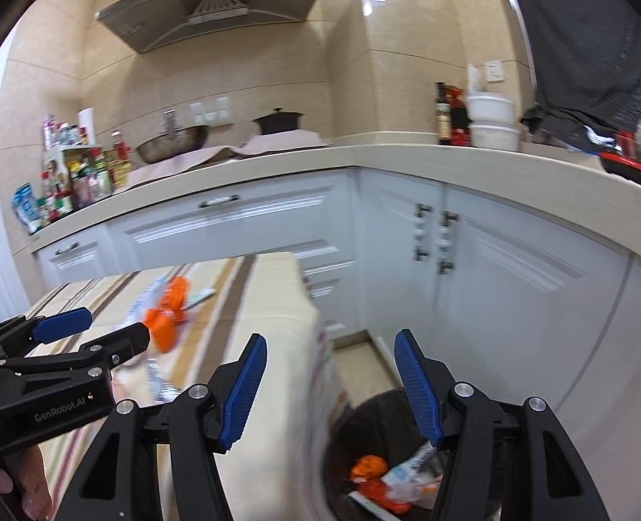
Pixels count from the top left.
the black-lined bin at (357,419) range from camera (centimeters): 35
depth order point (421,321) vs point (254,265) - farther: point (421,321)
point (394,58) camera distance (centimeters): 72
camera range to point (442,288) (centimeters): 49
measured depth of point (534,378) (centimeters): 27
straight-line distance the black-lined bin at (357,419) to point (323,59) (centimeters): 145
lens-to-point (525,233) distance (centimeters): 27
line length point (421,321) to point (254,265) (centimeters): 40
